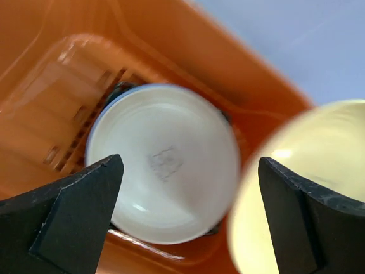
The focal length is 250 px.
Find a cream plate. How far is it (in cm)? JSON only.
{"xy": [163, 182], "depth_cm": 31.6}
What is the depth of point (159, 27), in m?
0.32
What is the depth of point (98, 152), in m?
0.27
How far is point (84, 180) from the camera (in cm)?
10.4
